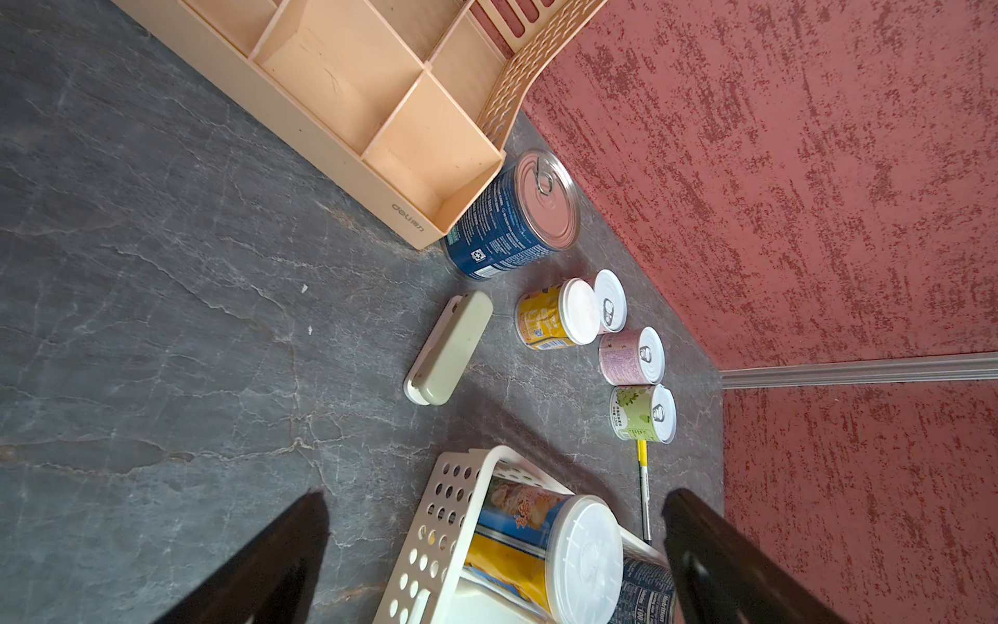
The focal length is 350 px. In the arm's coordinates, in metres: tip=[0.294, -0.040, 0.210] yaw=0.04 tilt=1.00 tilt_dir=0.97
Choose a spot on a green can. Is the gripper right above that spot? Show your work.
Green can: at (642, 406)
Where the gripper would land: (293, 452)
Offset right in the picture ≈ 0.410 m
Offset up in the picture ≈ 0.031 m
Picture right, in the arm's axes = (cos(yaw), sin(yaw)) = (cos(0.04), sin(0.04)) = (0.999, 0.040)
Picture up, in the arm's axes = (-sin(yaw), cos(yaw)) = (-0.040, 0.999)
Move = offset right · picture right + offset up · picture up = 0.410 · (0.999, 0.040) + 0.031 · (-0.040, 0.999) = (0.408, 0.047) m
New position = tip + move = (0.294, -0.040) + (0.408, 0.047) = (0.702, 0.007) m
Length of the move = √(0.408² + 0.047²) = 0.411 m
Lined up (within 0.02 m)? 0.411 ≥ 0.02, so no
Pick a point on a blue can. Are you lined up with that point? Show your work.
Blue can: at (517, 224)
Where the gripper would land: (293, 452)
Offset right in the picture ≈ 0.115 m
Offset up in the picture ≈ 0.161 m
Picture right, in the arm's axes = (cos(yaw), sin(yaw)) = (cos(0.04), sin(0.04)) = (0.999, 0.040)
Picture up, in the arm's axes = (-sin(yaw), cos(yaw)) = (-0.040, 0.999)
Move = offset right · picture right + offset up · picture up = 0.115 · (0.999, 0.040) + 0.161 · (-0.040, 0.999) = (0.108, 0.165) m
New position = tip + move = (0.294, -0.040) + (0.108, 0.165) = (0.402, 0.125) m
Length of the move = √(0.108² + 0.165²) = 0.197 m
Lined up (within 0.02 m)? 0.197 ≥ 0.02, so no
